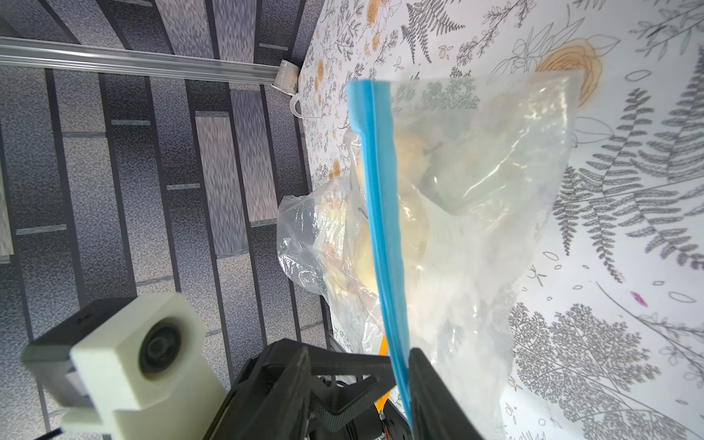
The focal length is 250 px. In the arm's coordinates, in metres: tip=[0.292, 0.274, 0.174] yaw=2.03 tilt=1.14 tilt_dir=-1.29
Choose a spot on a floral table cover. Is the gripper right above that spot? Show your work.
Floral table cover: at (607, 316)
Spot straight below the gripper: (584, 272)
Offset right in the picture ≈ 0.016 m
Offset up in the picture ≈ -0.021 m
Picture right, in the arm's axes = (cos(yaw), sin(yaw)) = (cos(2.03), sin(2.03)) = (-0.443, 0.896)
Picture up, in the arm's axes = (-sin(yaw), cos(yaw)) = (-0.896, -0.443)
Move = offset right × picture right + offset up × picture up = 0.016 × (-0.443, 0.896) + (-0.021) × (-0.896, -0.443) = (0.012, 0.024) m
Goal = tip + move = (0.292, 0.274) + (0.012, 0.024) = (0.304, 0.298) m
Length of the move = √(0.012² + 0.024²) = 0.027 m
Lined up (within 0.02 m)? 0.027 ≥ 0.02, so no
